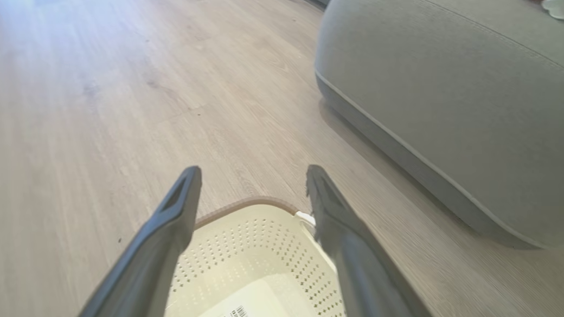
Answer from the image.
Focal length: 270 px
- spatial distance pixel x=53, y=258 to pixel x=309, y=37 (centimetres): 96
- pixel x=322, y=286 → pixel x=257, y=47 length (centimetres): 78
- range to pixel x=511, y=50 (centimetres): 36
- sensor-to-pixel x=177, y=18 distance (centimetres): 98
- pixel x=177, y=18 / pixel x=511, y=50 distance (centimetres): 103
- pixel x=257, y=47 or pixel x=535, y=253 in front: pixel x=535, y=253
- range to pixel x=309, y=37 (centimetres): 97
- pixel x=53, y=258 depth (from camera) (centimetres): 44
